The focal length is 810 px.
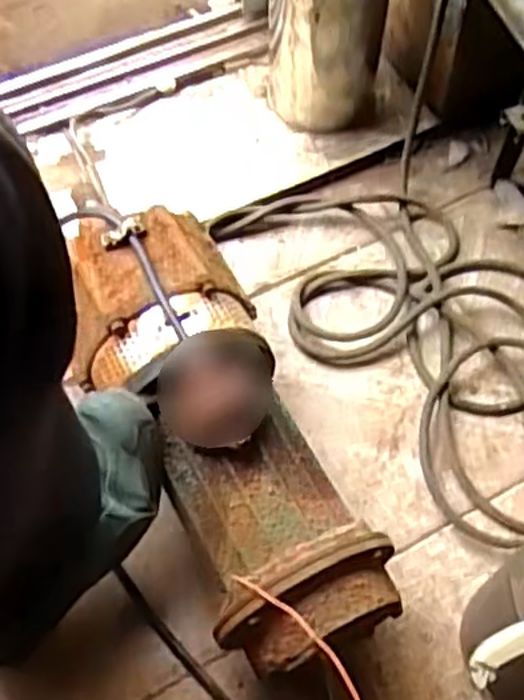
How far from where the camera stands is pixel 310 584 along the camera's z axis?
54.5 centimetres

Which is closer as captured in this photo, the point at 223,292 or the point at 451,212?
the point at 223,292

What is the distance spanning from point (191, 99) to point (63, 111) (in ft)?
0.483

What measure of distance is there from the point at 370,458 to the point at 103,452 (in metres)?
0.265

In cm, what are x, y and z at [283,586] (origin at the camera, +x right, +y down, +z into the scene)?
(1.5, 16.4, 54.3)

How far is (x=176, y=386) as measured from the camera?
59.2 cm

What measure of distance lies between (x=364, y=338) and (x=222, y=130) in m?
0.319

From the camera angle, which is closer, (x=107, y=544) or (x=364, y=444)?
(x=107, y=544)

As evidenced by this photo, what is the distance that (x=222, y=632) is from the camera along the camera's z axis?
22.58 inches

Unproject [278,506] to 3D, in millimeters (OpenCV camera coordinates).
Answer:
(12, 117, 588)

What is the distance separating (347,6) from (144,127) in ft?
0.876

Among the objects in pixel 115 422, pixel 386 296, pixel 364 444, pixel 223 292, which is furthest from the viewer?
pixel 386 296

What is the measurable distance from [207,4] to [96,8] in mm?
144

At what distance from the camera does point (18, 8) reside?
3.336 ft

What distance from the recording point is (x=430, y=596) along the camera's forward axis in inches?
27.16

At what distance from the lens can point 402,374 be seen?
80.2 cm

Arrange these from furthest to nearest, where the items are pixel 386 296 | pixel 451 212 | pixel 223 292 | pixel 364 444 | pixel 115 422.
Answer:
1. pixel 451 212
2. pixel 386 296
3. pixel 364 444
4. pixel 223 292
5. pixel 115 422

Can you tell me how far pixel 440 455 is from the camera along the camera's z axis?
0.757 metres

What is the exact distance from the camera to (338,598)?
548 mm

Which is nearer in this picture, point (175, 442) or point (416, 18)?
point (175, 442)

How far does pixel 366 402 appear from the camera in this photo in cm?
78.7

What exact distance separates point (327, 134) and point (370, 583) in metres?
0.564

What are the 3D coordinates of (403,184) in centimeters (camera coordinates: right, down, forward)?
(15.7, -17.7, 91.0)
